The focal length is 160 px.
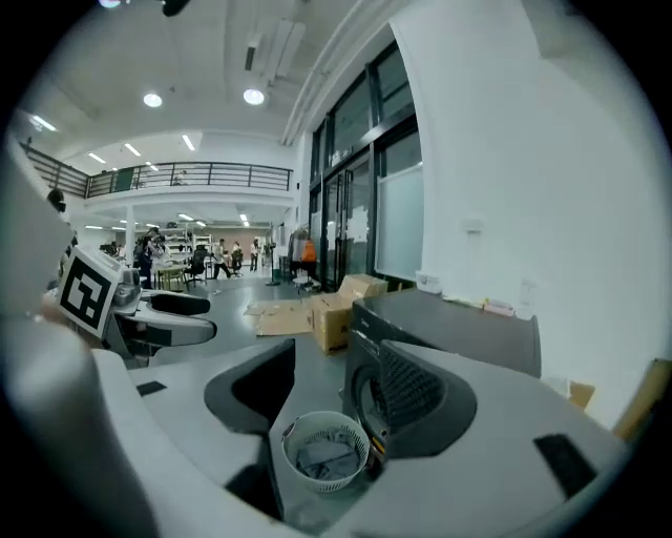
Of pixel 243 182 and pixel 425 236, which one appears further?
pixel 243 182

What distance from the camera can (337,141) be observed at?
293.0 centimetres

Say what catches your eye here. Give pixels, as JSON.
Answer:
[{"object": "basket", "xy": [326, 452]}]

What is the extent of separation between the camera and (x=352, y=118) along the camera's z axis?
2.385 metres

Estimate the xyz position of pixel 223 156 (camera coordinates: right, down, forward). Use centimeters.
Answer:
(-335.2, -324.1, 352.8)

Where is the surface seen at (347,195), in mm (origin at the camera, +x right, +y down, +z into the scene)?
(175, -1180, 2551)

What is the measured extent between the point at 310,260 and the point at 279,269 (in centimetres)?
182.1

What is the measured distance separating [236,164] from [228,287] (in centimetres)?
355.2

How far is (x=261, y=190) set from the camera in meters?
4.090

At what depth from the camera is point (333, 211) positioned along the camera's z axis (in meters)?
3.086

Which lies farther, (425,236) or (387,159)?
(387,159)

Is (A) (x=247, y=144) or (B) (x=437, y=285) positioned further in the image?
(A) (x=247, y=144)

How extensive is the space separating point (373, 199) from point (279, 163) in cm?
404.7

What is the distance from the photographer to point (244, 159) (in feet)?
12.575

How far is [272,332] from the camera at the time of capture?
174.5 centimetres

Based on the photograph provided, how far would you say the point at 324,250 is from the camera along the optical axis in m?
3.413

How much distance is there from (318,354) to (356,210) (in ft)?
6.708

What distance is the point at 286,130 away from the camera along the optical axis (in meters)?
3.785
